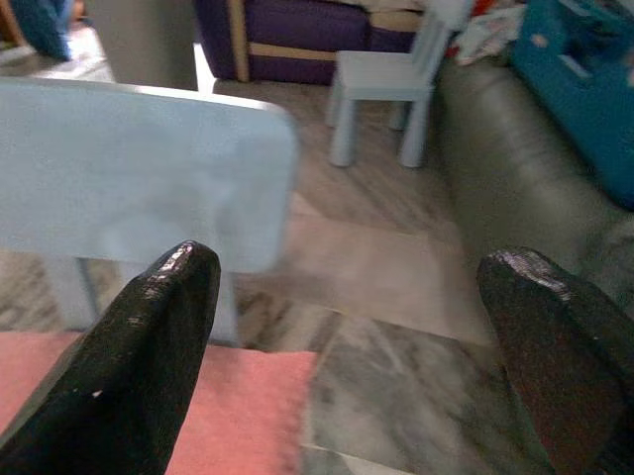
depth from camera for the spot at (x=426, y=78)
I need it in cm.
about 117.8 cm

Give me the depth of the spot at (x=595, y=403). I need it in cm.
about 6.4 cm

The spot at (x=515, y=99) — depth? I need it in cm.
about 83.8 cm

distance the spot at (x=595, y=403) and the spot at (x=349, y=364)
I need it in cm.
about 84.4 cm

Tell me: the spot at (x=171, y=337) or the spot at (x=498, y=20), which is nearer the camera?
the spot at (x=171, y=337)

